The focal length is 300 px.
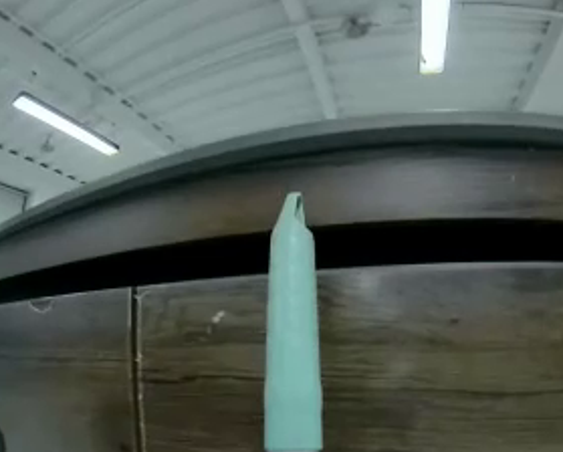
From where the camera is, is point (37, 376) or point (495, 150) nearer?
point (495, 150)

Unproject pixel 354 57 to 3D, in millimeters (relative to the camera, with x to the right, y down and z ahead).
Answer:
(609, -1514, 2694)

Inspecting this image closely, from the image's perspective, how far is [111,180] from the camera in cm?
25.0

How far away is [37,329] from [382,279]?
0.329 m

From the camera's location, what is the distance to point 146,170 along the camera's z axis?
0.779 feet

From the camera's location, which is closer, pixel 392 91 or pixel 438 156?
pixel 438 156

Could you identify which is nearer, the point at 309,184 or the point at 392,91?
the point at 309,184

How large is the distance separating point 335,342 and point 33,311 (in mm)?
310

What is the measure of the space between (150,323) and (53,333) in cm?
12.9

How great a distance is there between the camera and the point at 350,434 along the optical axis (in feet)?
0.476

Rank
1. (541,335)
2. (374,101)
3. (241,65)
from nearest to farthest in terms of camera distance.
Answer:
(541,335) < (241,65) < (374,101)

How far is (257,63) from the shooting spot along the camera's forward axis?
9.204 ft

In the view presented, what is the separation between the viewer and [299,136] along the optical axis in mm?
201

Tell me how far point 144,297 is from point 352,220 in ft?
0.536

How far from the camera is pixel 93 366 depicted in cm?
21.9

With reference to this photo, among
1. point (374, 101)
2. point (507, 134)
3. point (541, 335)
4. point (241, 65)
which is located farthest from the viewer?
point (374, 101)

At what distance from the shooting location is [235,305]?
19.6 cm

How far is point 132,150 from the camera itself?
3.937 metres

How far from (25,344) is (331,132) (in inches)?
13.98

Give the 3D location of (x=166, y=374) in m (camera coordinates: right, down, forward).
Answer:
(-0.086, 0.103, 0.196)

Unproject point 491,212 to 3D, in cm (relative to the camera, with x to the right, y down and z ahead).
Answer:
(12.1, -1.4, 16.2)

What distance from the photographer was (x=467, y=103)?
3.028 metres

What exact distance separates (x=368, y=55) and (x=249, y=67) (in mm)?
1036
